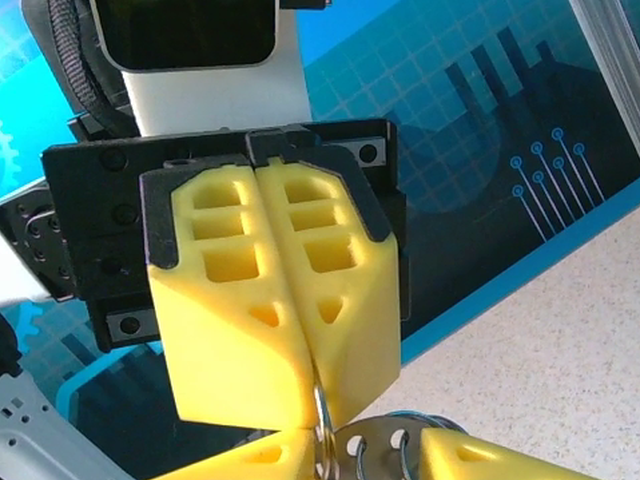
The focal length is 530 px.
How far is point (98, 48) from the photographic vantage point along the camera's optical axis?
0.650 ft

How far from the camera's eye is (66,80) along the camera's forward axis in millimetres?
216

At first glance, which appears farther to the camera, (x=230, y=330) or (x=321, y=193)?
(x=321, y=193)

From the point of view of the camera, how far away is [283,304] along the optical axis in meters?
0.09

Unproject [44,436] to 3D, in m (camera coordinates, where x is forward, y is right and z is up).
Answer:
(0.437, -0.225, -0.161)

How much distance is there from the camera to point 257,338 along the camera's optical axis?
0.289 ft

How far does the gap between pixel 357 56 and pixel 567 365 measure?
1.527 ft

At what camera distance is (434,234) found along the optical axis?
771 millimetres

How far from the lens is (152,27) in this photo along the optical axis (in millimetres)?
135

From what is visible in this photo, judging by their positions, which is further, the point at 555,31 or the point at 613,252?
the point at 555,31

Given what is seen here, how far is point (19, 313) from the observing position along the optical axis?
749 millimetres

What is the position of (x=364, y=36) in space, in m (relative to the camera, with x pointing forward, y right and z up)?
(0.697, 0.059, 0.268)

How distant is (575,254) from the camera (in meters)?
0.69

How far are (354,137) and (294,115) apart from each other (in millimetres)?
21

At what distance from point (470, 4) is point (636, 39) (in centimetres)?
23.3

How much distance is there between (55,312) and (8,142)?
0.23 metres

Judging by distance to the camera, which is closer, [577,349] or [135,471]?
[577,349]

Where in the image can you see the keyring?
(325,432)
